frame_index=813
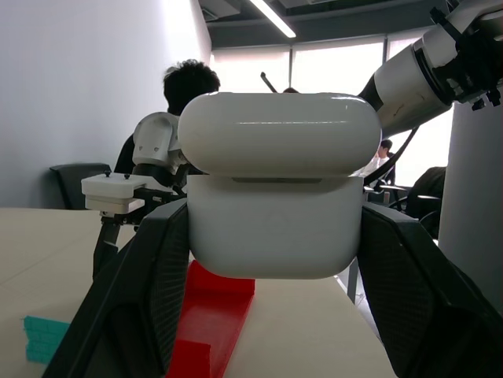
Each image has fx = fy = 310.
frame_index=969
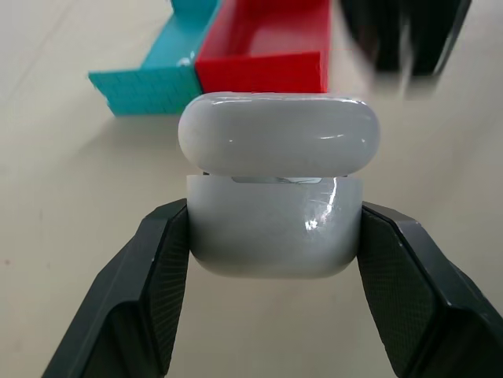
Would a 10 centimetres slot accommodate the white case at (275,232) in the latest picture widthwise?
yes
